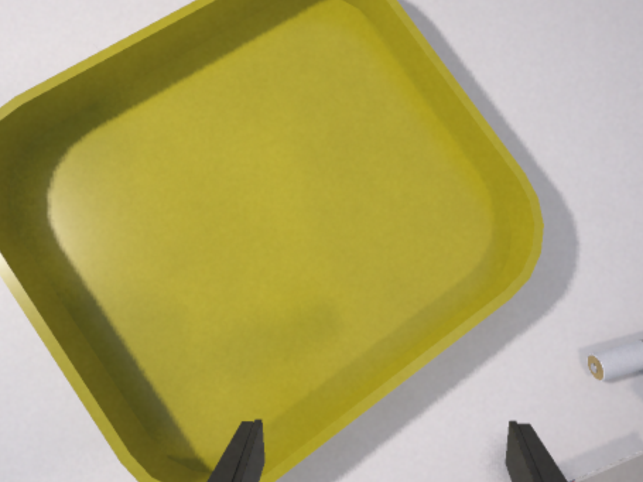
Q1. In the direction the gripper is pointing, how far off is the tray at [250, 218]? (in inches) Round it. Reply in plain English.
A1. Depth-wise, along the approach, the tray at [250, 218] lies in front of the fingers by 5 inches.

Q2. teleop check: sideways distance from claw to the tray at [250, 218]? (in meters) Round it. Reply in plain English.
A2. Centering the tool tip on the tray at [250, 218] calls for a sideways translation of 0.07 meters left.

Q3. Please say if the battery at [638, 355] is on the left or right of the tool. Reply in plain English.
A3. In the photo, the battery at [638, 355] is found to the right of the gripper.

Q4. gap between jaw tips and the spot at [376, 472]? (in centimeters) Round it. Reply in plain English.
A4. From the fingertips, the distance to the spot at [376, 472] comes to 12 centimeters.

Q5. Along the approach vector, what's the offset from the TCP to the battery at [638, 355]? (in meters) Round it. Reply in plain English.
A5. The axial distance from the jaws to the battery at [638, 355] is 0.11 meters.

